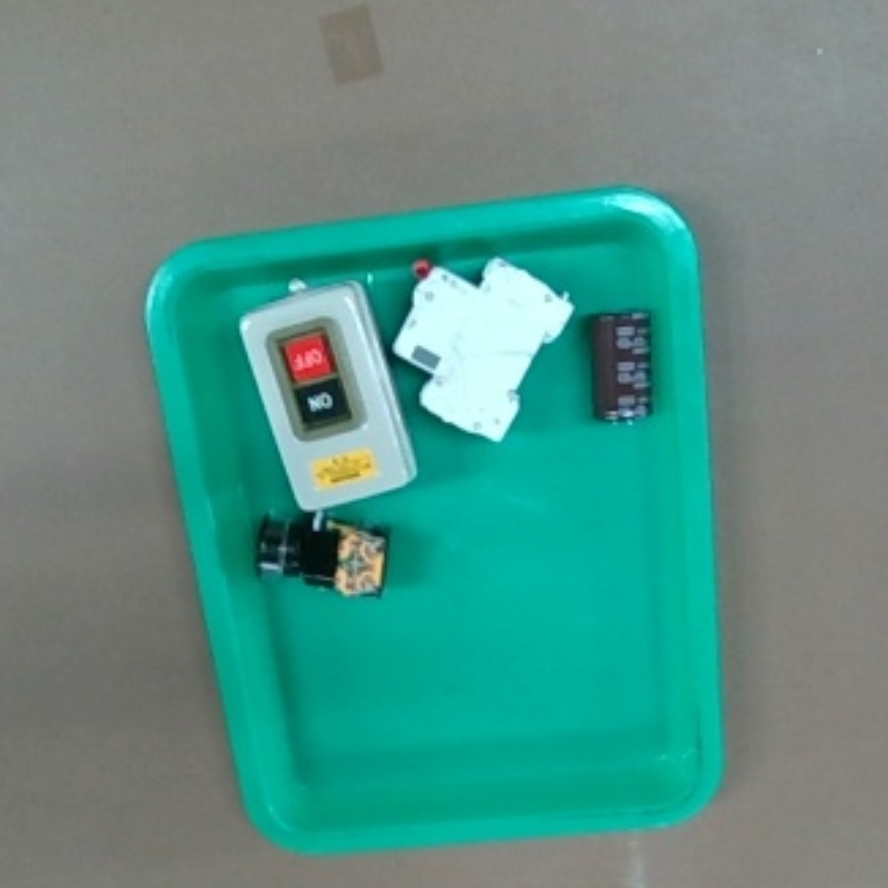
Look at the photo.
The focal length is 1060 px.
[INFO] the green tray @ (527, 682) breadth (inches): 10
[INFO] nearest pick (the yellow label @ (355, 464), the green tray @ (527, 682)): yellow label
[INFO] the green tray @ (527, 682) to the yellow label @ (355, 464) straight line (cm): 16
